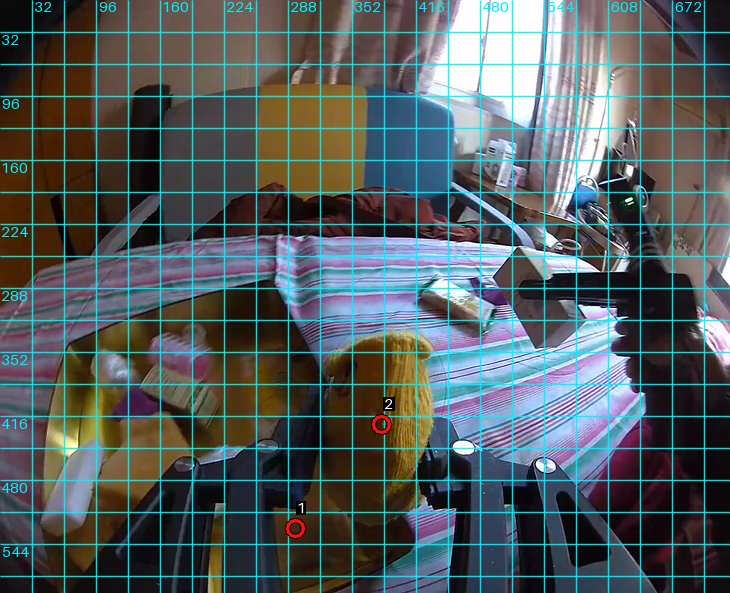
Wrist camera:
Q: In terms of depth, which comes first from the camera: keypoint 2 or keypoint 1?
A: Keypoint 2.
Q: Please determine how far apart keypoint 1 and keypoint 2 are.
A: 6.3 inches.
